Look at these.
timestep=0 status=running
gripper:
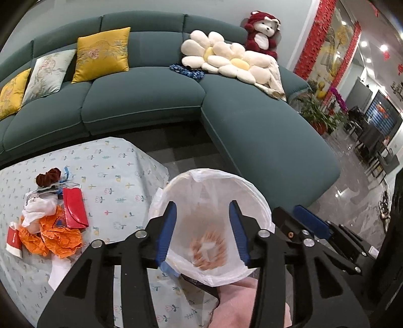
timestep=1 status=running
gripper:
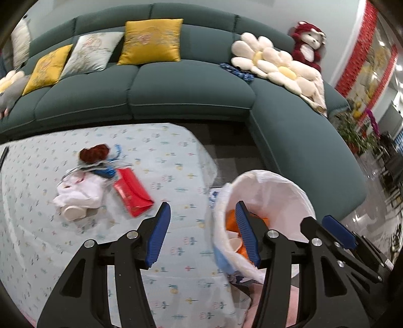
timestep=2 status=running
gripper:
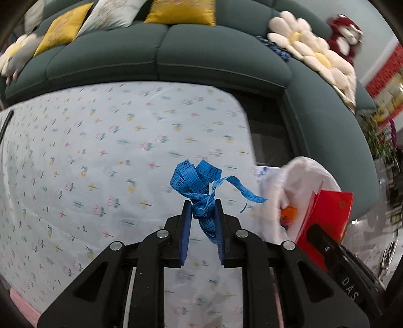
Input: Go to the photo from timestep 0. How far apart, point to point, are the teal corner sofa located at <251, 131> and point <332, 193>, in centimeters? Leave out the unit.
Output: 129.2
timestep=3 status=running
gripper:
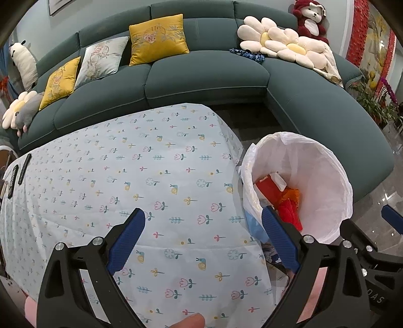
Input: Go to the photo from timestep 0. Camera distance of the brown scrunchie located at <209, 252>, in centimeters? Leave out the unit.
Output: 39.1
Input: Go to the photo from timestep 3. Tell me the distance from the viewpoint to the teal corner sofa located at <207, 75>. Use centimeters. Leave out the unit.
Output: 70.2
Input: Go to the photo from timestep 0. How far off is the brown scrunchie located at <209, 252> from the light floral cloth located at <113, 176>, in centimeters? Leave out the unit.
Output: 32.6
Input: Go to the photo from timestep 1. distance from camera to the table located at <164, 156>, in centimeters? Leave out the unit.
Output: 35.3
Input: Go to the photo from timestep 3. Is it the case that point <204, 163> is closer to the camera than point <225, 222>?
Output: No.
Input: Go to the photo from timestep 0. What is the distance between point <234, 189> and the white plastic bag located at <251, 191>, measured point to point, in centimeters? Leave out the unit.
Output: 4.8
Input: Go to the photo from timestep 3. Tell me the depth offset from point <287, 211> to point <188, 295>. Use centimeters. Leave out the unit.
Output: -17.3
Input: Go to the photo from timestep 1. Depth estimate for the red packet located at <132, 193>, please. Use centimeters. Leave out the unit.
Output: 24.8
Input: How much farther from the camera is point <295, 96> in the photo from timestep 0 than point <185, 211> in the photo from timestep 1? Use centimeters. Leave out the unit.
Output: 79.5
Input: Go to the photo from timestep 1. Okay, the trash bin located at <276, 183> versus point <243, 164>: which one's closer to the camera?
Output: trash bin located at <276, 183>
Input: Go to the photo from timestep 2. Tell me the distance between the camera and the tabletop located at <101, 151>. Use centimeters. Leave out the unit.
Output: 23.0
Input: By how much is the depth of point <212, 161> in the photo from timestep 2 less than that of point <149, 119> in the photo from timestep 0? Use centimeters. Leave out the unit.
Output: 52.6
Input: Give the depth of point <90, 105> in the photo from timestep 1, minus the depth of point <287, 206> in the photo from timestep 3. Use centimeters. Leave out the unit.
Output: 25.9
